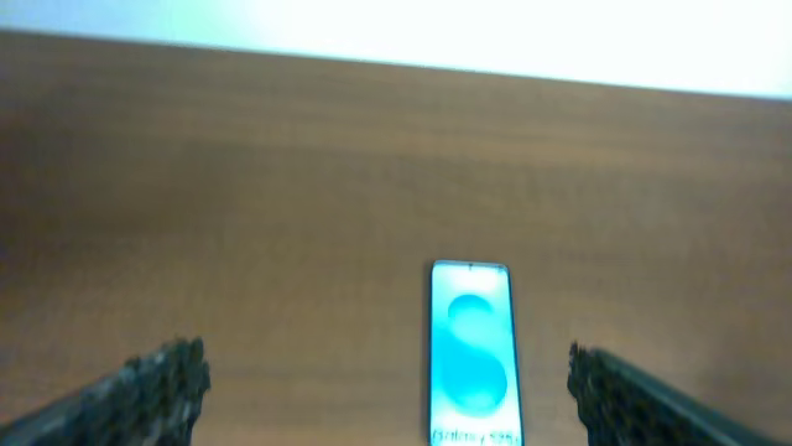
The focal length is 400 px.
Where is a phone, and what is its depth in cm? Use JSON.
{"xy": [474, 377], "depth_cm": 32.9}
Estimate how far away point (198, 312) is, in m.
0.34
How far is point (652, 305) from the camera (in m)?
0.38
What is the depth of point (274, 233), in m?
0.38
